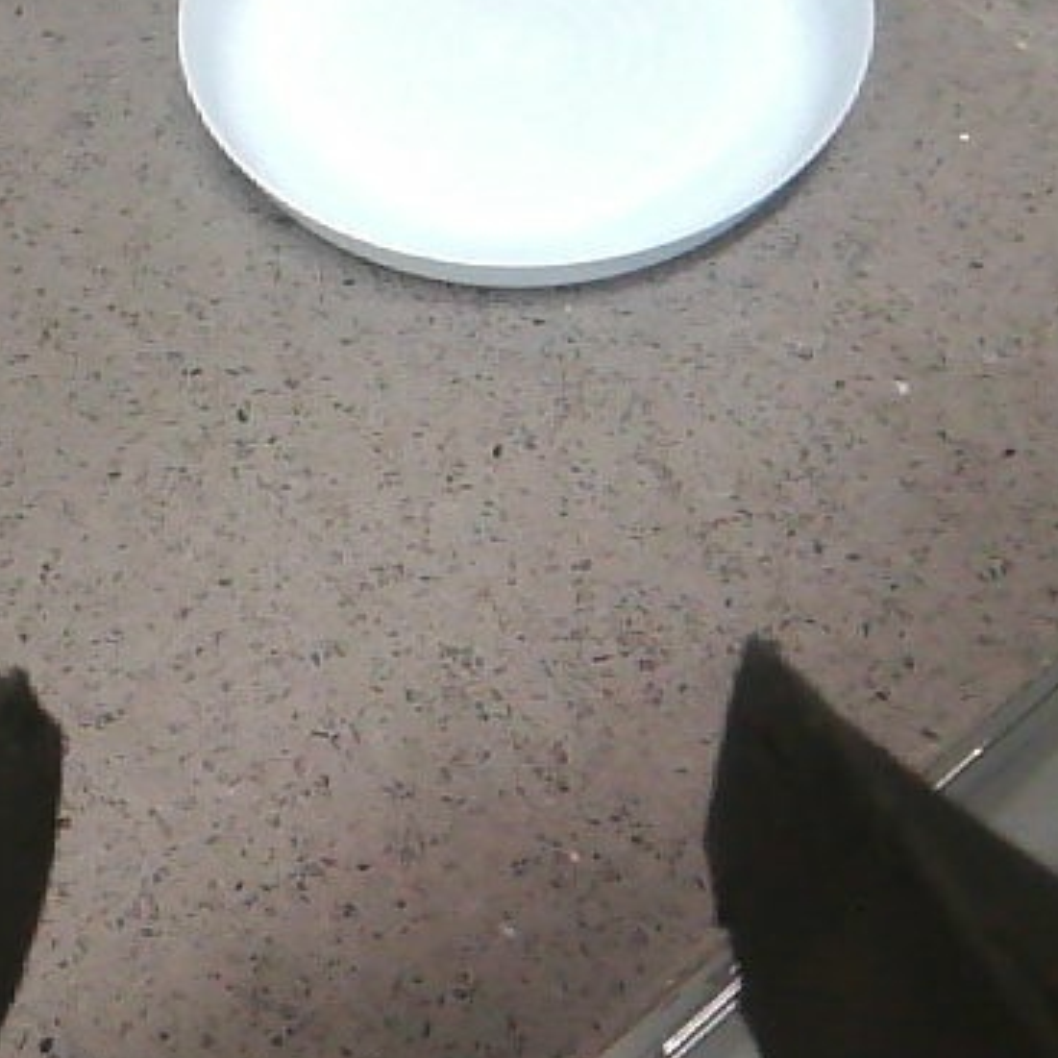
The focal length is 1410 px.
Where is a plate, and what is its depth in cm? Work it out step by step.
Location: (508, 56)
Edges: (183, 57), (866, 57)
Apparent size = 866 - 183 = 683 px
True size ≈ 17.8 cm
Depth = focal length × true size / apparent size = 1410 × 17.8 / 683 = 36.7 cm
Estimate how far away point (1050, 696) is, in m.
0.291
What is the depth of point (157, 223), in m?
0.370
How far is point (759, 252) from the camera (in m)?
0.354
